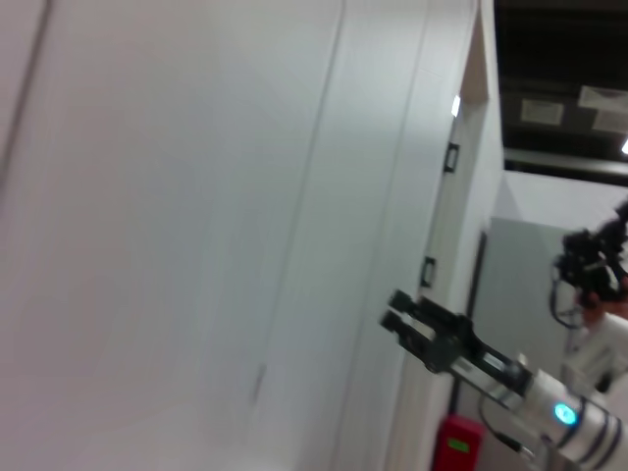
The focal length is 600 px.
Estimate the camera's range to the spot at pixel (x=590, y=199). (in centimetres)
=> 163.0
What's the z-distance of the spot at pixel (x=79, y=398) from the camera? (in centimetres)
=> 29.2
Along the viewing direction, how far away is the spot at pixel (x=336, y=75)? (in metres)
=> 0.488
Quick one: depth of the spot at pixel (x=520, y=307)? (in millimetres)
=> 1532
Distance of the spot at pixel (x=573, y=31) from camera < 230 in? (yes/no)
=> Yes
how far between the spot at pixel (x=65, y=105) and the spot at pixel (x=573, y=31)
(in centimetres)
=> 254.5
